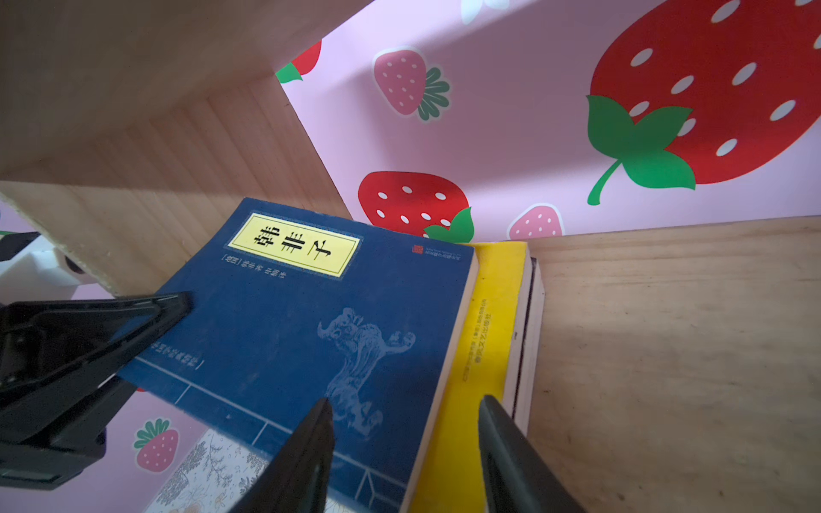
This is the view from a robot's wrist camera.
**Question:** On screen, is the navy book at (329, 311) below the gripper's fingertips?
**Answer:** No.

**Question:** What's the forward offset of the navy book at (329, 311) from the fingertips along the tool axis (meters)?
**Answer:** 0.070

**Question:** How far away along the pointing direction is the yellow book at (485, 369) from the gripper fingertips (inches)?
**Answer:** 1.2

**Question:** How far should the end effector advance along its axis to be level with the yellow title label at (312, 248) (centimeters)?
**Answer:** 11.1

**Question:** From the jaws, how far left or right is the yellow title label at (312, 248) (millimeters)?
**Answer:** 60 left

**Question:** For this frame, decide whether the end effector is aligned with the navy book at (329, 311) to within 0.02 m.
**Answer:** No.

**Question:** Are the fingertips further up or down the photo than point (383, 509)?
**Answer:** Up.

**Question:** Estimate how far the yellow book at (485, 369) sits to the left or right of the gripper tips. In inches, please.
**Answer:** 1.5 right

